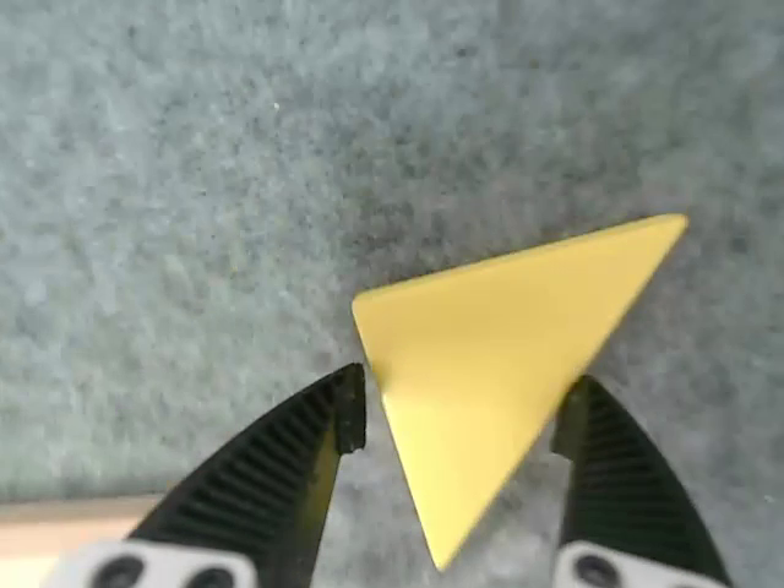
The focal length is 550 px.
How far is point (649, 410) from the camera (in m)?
0.129
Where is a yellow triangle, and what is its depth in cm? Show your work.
Pixel: (478, 348)
Edges: (406, 282), (564, 393)
Size in pixels = sqrt((564 - 406)^2 + (393 - 282)^2) = 193 px
Real size ≈ 4.2 cm
Distance from the camera = focal length * real size / size in pixels = 550 * 4.2 / 193 = 12.0 cm
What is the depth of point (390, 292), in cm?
11.8
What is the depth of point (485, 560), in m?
0.142
